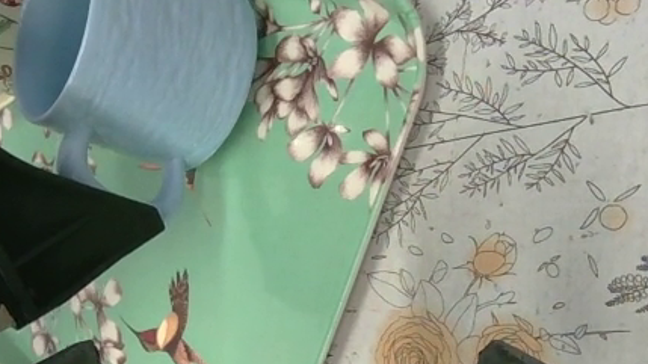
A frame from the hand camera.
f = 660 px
Should the operator aim the camera further left or right to frame the light blue mug at (136, 43) in the middle? left
A crop window starts centred on the image; to bring it closer to the handle at (74, 147), should it slide right or left? left
